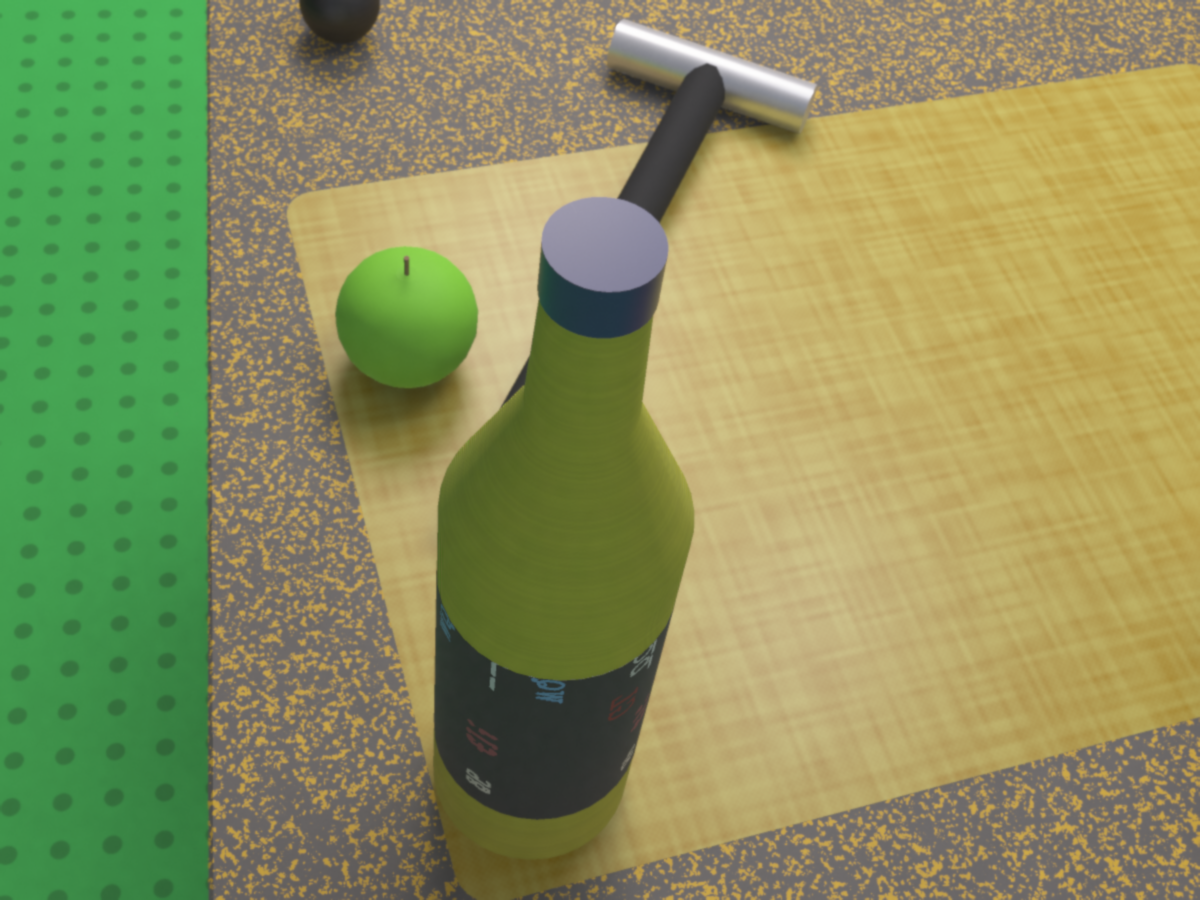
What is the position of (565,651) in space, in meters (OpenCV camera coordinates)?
(-0.010, 0.058, 0.451)

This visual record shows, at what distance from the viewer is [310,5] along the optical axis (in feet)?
2.66

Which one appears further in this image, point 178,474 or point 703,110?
point 178,474

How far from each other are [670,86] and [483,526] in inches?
18.06

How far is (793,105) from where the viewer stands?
81.3cm

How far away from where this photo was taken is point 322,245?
29.72 inches

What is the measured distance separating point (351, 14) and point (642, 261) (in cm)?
50.2

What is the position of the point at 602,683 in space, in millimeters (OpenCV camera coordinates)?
(1, 71, 474)

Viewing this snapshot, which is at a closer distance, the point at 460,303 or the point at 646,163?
the point at 460,303

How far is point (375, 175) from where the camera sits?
78.5 centimetres

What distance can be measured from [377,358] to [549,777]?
8.88 inches

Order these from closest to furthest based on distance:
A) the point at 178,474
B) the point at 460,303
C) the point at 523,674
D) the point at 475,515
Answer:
the point at 475,515 < the point at 523,674 < the point at 460,303 < the point at 178,474

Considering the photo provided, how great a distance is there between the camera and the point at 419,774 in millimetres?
604

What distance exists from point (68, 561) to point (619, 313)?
3.539 ft

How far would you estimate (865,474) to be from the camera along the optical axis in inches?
27.83

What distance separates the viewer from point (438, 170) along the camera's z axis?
2.597ft

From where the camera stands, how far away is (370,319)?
2.191 ft
